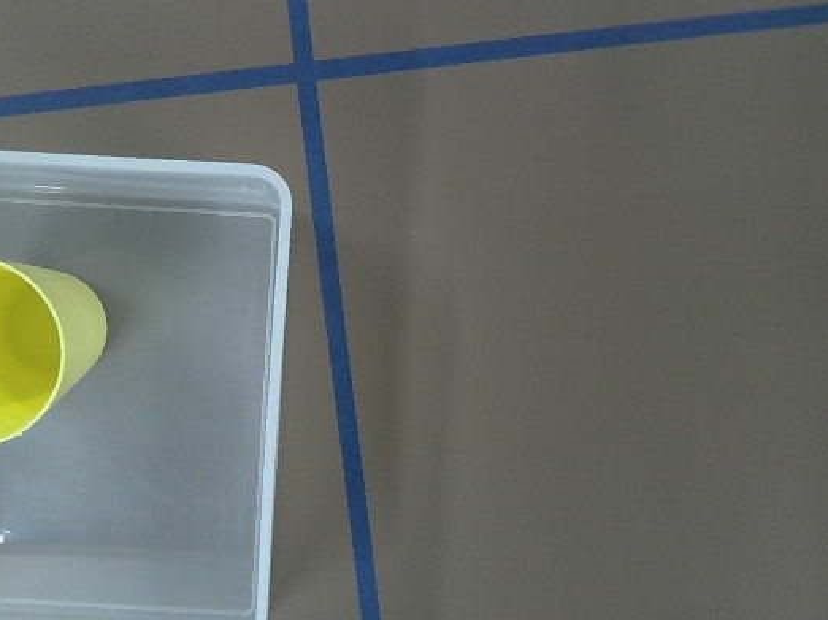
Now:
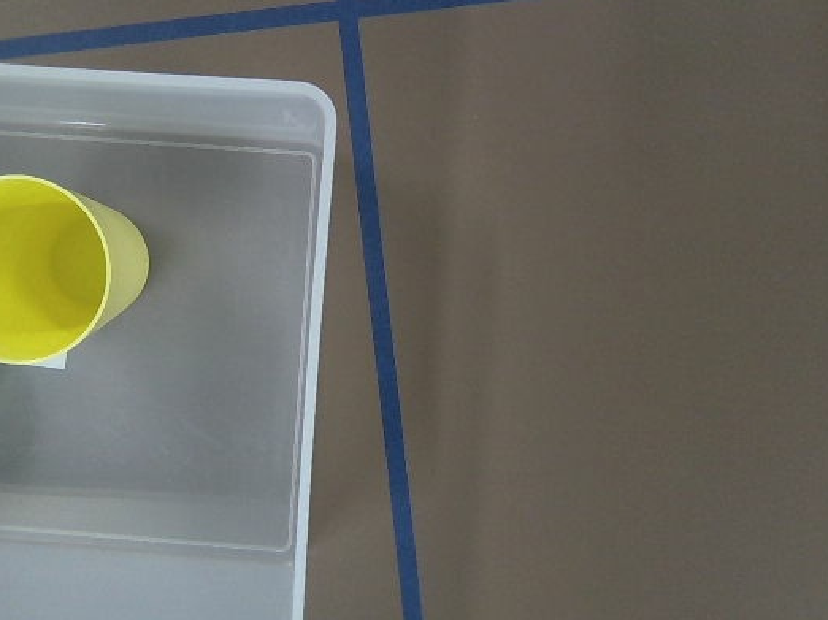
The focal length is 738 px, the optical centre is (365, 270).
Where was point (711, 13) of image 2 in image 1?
[664, 75]
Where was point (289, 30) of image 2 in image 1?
[247, 93]
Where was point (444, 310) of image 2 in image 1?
[406, 369]
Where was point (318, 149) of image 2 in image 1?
[277, 216]
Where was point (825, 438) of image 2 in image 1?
[779, 490]
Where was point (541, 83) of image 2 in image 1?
[498, 144]
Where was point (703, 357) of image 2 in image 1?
[660, 413]
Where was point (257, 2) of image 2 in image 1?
[215, 65]
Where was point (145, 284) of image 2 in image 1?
[104, 348]
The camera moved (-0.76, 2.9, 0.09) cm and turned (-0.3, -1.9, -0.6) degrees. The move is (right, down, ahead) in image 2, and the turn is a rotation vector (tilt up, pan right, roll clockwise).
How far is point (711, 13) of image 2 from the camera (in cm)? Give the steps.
In image 1: (664, 75)
Lens distortion: small
With the camera's turn undone = (664, 75) rotated by (0.3, 1.9, 0.6) degrees = (695, 71)
Parallax in y = 71 - 13 = 58 px
Pixels from centre = 71 - 270 = -199 px
Depth = (focal length × move down - pixels from centre × move ahead) / parallax = (738 × 2.9 - (-199) × 0.09) / 58 = (2140.2 - (-17.91)) / 58 = 2158.11 / 58 = 37.2 cm
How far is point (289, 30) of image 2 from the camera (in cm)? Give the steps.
In image 1: (247, 93)
Lens distortion: small
With the camera's turn undone = (247, 93) rotated by (0.3, 1.9, 0.6) degrees = (274, 89)
Parallax in y = 89 - 30 = 59 px
Pixels from centre = 89 - 270 = -181 px
Depth = (focal length × move down - pixels from centre × move ahead) / parallax = (738 × 2.9 - (-181) × 0.09) / 59 = (2140.2 - (-16.29)) / 59 = 2156.49 / 59 = 36.6 cm
